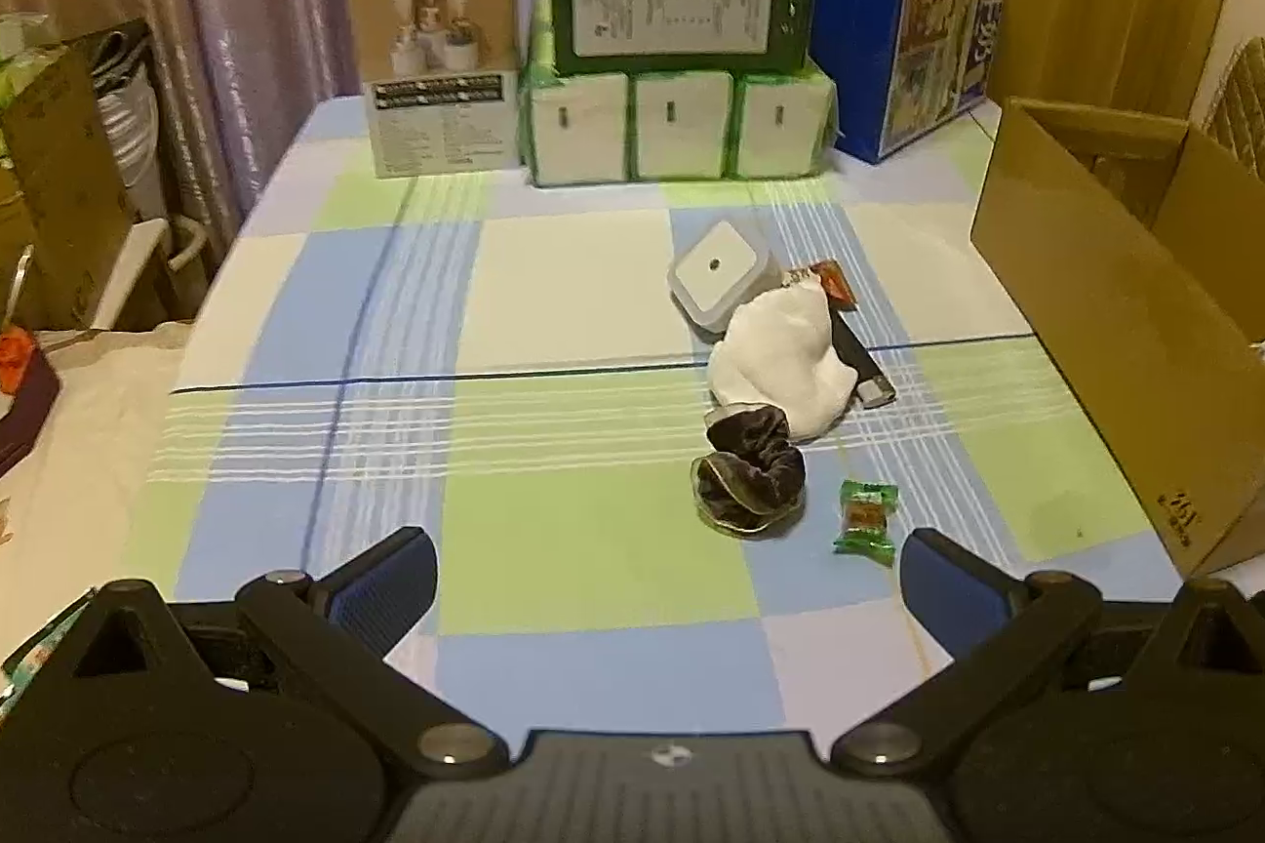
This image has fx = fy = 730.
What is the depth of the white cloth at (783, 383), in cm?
41.2
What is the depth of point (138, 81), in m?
1.108
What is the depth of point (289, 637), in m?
0.075
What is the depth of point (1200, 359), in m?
0.311
